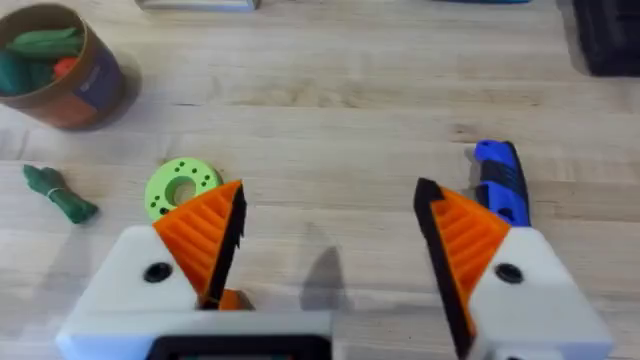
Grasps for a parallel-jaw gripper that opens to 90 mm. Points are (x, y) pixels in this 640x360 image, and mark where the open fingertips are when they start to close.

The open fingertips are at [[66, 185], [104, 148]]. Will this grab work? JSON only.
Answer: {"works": false, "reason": "misses"}

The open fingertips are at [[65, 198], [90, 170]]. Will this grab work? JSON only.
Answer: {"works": false, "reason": "finger_hits_object"}

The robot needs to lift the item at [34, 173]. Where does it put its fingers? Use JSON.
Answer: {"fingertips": [[49, 209], [76, 182]]}

